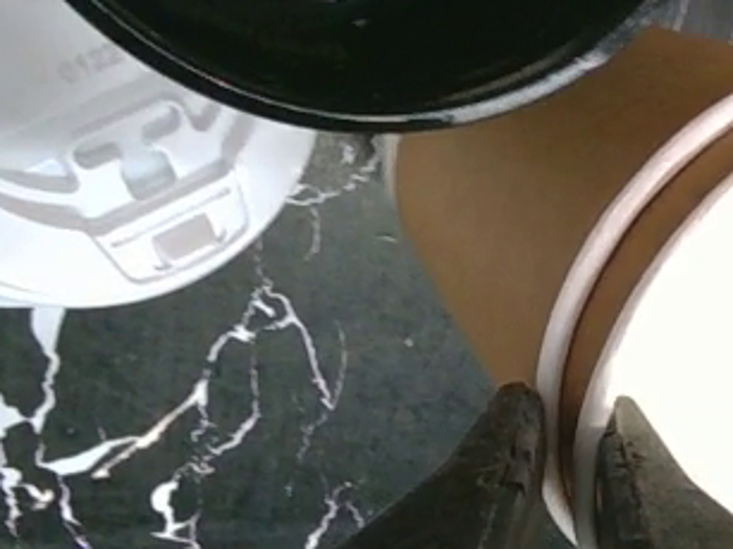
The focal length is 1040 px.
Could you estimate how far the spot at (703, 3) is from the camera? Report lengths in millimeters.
Looks like 237 mm.

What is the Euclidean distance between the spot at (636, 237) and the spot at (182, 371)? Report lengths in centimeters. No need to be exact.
approx 16 cm

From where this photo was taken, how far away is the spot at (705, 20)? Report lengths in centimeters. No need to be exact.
Its depth is about 24 cm.

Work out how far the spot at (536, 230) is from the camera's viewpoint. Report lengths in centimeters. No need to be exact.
It's 14 cm away.

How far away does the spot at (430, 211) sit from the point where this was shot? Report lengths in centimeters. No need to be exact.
Estimated at 19 cm.

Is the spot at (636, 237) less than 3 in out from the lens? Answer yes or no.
no

